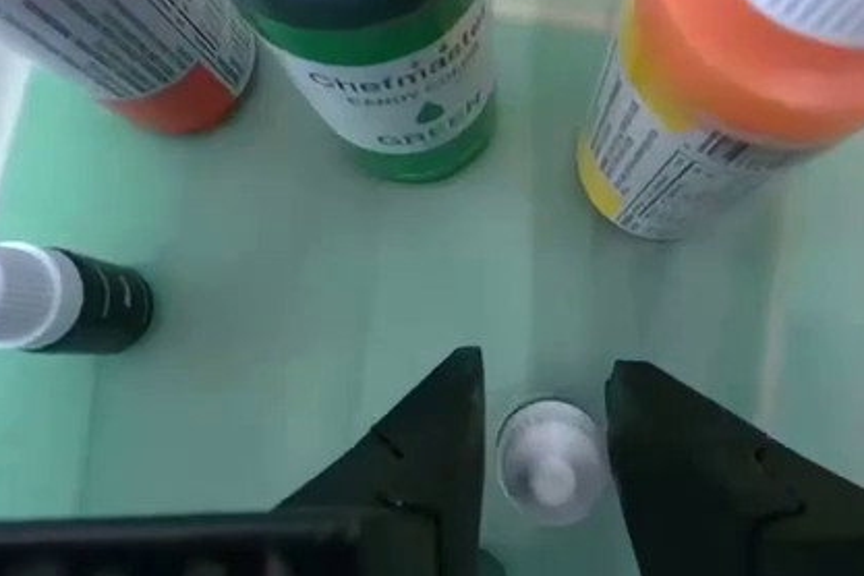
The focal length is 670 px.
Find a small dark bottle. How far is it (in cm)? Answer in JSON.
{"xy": [32, 299], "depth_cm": 10.6}
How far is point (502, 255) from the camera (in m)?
0.136
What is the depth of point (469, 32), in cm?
9.1
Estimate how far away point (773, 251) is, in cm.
13.5
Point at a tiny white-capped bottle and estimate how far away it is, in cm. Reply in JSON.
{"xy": [548, 454], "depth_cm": 9.2}
